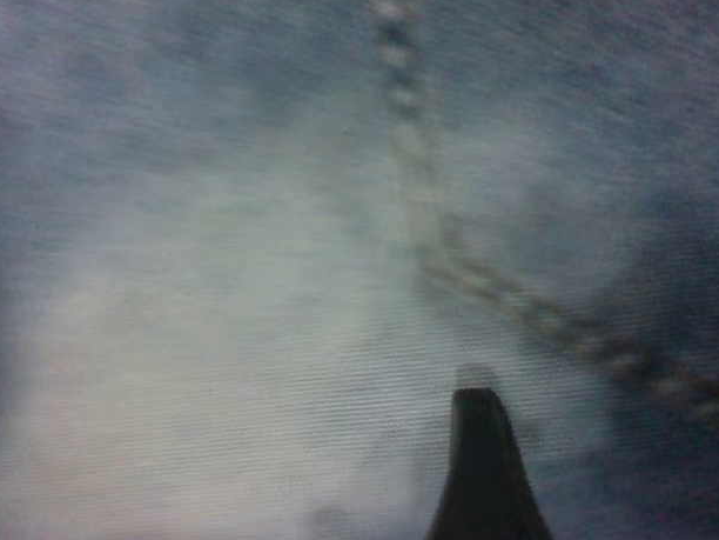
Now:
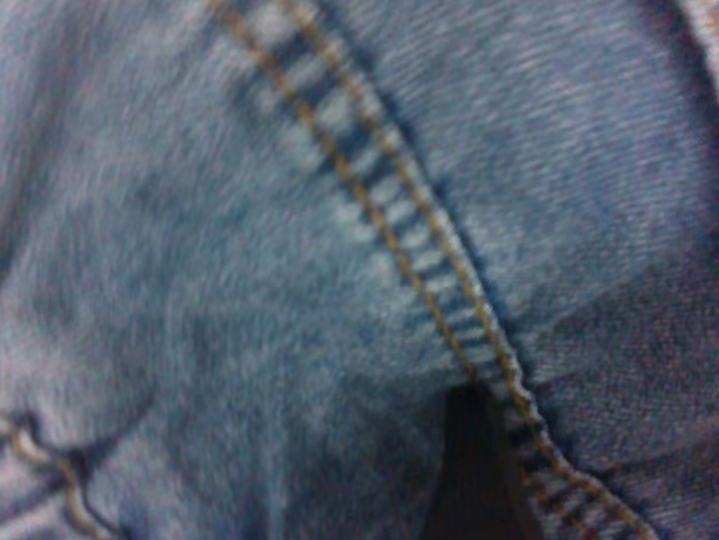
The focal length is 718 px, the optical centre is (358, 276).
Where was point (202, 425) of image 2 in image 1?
out of view
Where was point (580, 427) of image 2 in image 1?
out of view
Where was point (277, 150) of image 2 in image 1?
out of view
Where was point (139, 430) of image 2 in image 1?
out of view
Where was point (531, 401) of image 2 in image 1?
out of view
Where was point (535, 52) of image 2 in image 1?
out of view
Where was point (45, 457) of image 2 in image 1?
out of view
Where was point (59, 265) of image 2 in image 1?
out of view
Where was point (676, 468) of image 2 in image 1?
out of view
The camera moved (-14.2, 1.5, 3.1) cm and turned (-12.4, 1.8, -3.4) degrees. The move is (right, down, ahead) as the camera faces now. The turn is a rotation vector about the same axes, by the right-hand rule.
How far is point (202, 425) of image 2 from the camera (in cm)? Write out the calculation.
Match in image 1: out of view, so can't triangulate
Depth by eye ≈ 12.6 cm
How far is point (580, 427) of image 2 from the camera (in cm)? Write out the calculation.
Match in image 1: out of view, so can't triangulate
Depth by eye ≈ 12.0 cm
